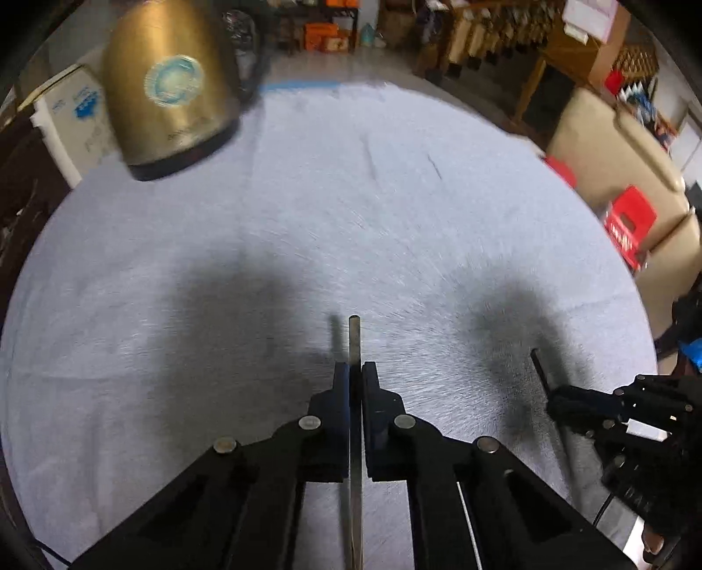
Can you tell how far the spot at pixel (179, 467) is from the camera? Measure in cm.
10.8 cm
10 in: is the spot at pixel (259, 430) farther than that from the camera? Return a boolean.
false
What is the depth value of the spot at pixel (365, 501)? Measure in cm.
11.3 cm
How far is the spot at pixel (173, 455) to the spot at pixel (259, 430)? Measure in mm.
59 mm
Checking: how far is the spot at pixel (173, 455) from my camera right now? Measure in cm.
11.1 cm
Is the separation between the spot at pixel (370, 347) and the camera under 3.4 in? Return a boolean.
false
